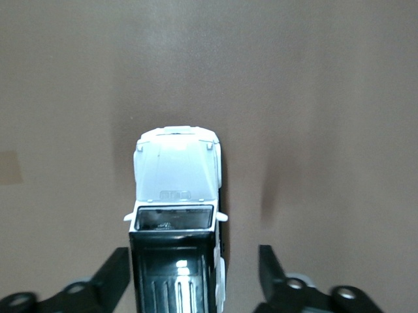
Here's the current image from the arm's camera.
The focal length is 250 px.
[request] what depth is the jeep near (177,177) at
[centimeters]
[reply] About 14.0 centimeters from the camera.
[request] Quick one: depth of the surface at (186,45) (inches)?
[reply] I'd say 6.1 inches.
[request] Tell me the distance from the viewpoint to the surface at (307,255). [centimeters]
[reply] Estimated at 17.6 centimeters.
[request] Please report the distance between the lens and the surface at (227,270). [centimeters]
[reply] That's 18.0 centimeters.
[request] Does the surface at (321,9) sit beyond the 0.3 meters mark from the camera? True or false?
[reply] False
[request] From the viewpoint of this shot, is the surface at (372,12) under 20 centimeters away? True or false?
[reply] True
